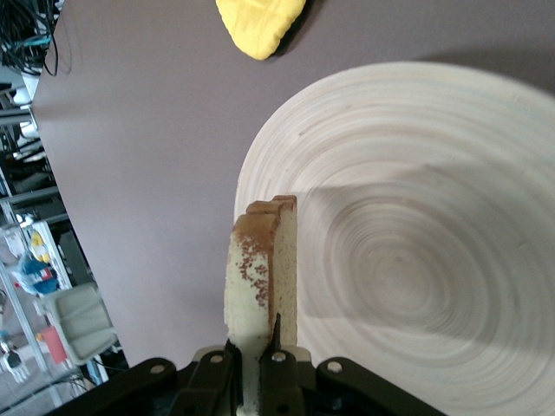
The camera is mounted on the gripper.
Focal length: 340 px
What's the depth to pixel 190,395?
About 9.1 centimeters.

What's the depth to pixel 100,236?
About 87.8 centimeters.

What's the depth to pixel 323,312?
About 29.6 centimeters.

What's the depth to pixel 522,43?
About 16.2 centimeters.

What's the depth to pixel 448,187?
About 18.5 centimeters.

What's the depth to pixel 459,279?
About 20.0 centimeters.

